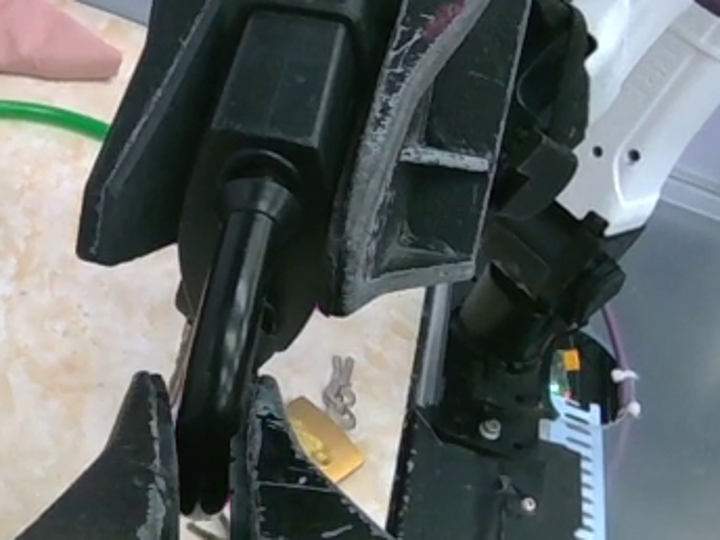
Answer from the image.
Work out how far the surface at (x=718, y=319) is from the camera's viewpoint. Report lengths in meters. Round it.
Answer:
0.78
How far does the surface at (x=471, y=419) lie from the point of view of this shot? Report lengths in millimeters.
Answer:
601
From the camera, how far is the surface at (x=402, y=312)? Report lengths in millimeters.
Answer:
663
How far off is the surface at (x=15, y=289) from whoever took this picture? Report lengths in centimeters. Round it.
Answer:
55
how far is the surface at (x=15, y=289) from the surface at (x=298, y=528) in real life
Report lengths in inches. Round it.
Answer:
20
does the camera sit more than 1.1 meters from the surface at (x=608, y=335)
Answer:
no
